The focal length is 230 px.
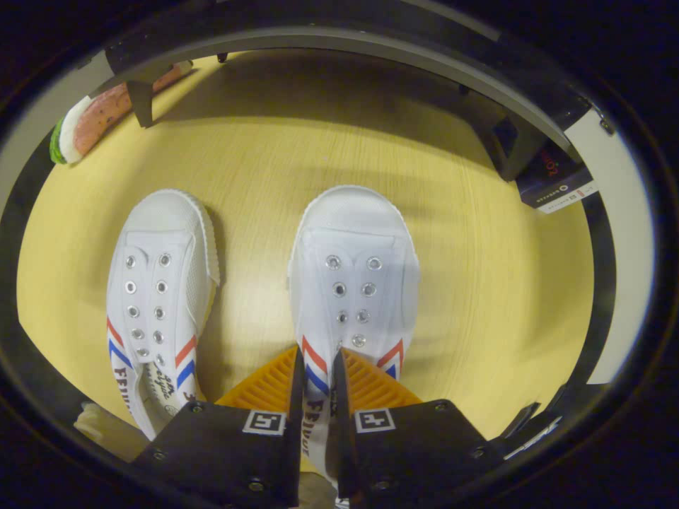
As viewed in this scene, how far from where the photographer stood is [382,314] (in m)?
0.13

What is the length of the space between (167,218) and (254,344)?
0.377ft

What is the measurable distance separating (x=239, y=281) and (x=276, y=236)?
0.154 feet

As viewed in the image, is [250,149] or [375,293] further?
[250,149]

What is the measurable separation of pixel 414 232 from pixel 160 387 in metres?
0.25

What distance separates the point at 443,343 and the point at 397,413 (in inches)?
4.97

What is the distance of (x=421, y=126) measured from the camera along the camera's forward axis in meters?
0.23

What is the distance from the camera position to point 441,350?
0.17 meters

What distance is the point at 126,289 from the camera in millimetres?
93

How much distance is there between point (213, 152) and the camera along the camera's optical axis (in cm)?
17.0

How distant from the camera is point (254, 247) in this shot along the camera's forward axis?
0.520 feet

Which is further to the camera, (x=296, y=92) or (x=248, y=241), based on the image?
(x=296, y=92)

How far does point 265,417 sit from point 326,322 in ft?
0.23

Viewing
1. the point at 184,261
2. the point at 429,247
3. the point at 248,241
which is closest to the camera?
the point at 184,261

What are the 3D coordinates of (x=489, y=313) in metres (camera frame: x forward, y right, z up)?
(0.184, 0.151, -0.064)

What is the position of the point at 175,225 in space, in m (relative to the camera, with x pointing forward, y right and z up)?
(0.108, -0.096, 0.021)

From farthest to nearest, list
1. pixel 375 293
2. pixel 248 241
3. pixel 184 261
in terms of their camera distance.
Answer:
pixel 248 241, pixel 375 293, pixel 184 261

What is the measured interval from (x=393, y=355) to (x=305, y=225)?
10.8 cm

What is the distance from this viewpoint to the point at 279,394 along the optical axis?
86mm

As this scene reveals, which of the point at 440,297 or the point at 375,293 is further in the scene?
the point at 440,297

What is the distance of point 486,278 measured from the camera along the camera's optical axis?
0.19 m

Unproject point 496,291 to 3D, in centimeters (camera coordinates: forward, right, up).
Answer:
(19.1, 16.3, -4.1)

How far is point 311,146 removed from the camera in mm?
188
